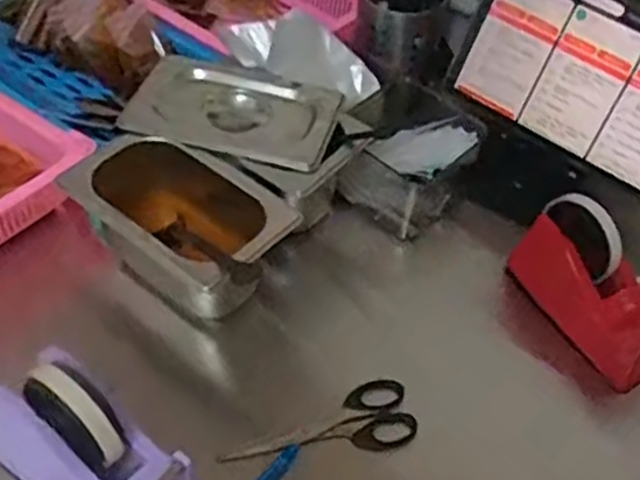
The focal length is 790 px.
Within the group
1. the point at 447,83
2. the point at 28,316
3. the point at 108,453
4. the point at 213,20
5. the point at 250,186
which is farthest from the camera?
the point at 213,20

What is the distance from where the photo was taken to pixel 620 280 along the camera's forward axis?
637 mm

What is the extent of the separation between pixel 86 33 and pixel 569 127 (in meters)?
0.49

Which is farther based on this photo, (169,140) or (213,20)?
(213,20)

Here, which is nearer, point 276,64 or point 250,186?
point 250,186

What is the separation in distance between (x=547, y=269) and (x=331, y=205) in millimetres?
226

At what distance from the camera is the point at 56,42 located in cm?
85.5

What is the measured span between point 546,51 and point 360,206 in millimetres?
228

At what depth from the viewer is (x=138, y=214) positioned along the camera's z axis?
71.3 cm

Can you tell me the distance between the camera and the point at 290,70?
757mm

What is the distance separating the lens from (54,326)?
747 mm

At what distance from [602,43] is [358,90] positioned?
239 millimetres

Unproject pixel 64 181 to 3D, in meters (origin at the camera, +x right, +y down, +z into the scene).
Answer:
(-0.203, -0.047, 0.640)

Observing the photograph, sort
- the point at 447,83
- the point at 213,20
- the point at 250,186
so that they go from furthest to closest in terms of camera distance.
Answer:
the point at 213,20 > the point at 447,83 > the point at 250,186

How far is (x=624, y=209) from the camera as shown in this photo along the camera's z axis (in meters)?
0.79

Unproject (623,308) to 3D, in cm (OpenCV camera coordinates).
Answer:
(25.3, 5.7, 64.0)

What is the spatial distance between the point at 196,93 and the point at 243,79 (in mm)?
46

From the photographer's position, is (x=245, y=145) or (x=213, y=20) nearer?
(x=245, y=145)

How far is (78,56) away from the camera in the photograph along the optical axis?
85.6cm

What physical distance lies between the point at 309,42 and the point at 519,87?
8.21 inches

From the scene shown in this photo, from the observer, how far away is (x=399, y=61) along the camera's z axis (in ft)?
2.63

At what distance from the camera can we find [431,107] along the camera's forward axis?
2.436ft

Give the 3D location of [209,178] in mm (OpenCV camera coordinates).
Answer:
(-93, -52, 674)
